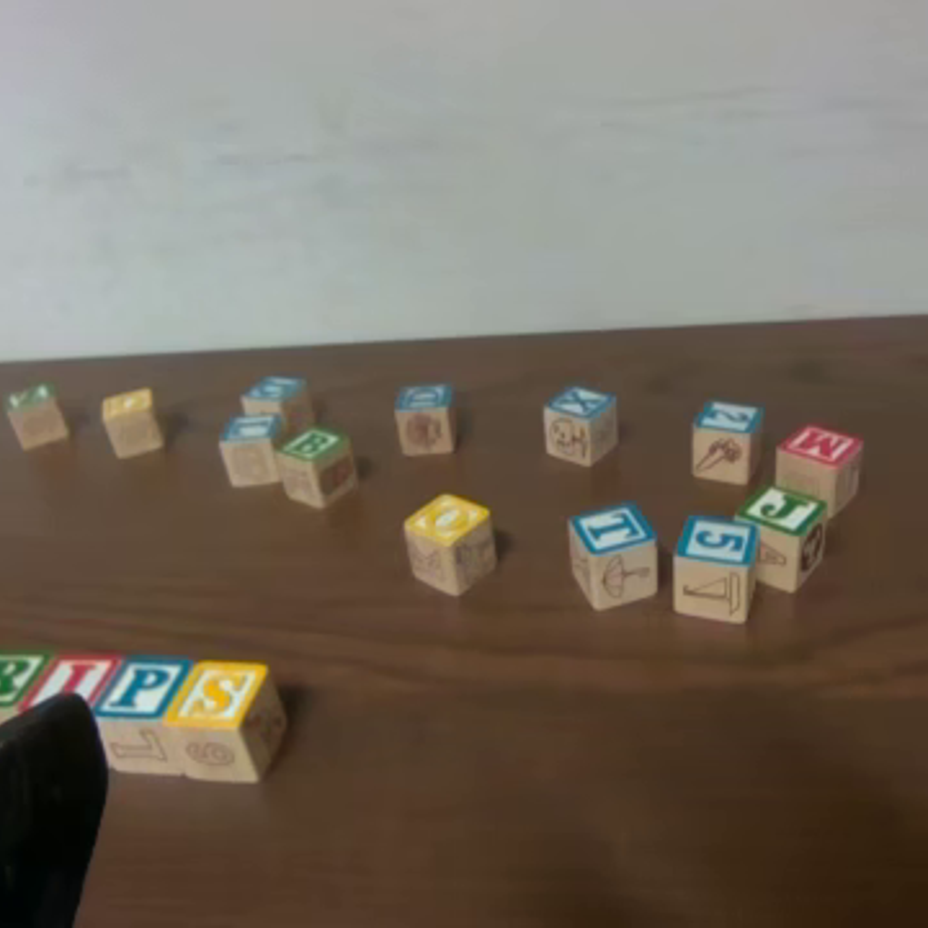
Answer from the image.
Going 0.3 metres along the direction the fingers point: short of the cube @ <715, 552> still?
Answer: no
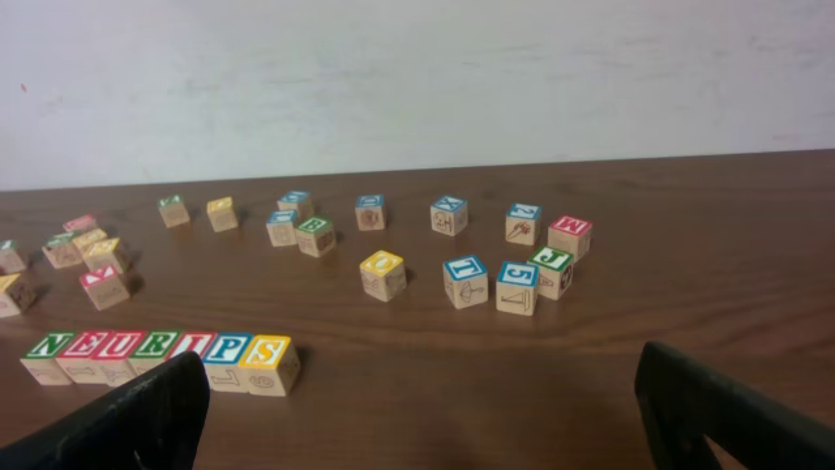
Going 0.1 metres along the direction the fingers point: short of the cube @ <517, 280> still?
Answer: yes
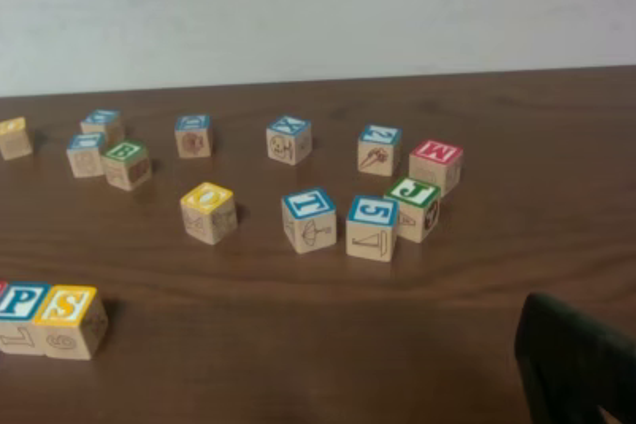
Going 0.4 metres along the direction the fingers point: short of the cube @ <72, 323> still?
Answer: no
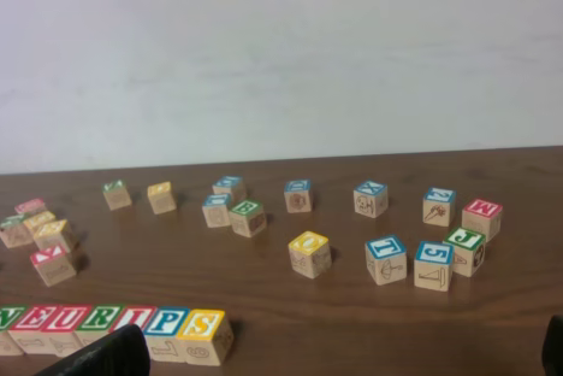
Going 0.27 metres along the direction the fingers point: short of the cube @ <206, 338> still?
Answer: no
